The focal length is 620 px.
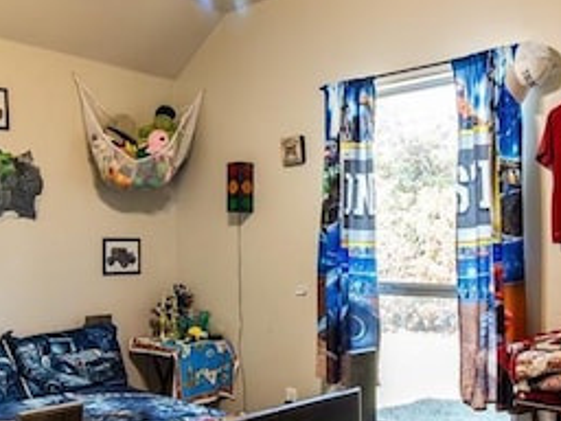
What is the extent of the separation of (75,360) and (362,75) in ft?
7.68

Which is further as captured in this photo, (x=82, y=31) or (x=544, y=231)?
(x=82, y=31)

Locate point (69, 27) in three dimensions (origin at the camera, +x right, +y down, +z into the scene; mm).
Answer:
(-1295, -1111, 3832)

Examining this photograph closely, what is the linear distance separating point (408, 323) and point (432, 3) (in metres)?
1.68

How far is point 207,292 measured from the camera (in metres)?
4.30

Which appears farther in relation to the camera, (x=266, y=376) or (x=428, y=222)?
(x=266, y=376)

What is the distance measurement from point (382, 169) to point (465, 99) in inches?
27.0

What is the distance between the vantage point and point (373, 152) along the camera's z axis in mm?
3408

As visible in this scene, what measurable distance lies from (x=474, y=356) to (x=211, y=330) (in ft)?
6.49

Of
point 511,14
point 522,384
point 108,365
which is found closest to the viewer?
point 522,384

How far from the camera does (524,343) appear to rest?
2.53m

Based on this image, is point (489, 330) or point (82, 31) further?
point (82, 31)

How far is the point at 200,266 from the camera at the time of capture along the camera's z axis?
14.3ft

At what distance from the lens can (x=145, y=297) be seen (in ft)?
14.2

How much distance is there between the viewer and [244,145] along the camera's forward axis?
4.11 m

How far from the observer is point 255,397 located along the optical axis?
3966mm

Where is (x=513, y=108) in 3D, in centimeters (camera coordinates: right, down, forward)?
(107, -46, 285)

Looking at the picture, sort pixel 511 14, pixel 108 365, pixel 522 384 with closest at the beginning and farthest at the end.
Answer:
1. pixel 522 384
2. pixel 511 14
3. pixel 108 365

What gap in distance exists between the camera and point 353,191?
338 cm

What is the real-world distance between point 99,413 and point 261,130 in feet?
6.50

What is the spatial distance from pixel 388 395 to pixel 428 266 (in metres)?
0.77

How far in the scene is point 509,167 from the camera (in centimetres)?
282

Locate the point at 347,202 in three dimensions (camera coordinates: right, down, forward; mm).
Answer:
(365, -34, 3372)
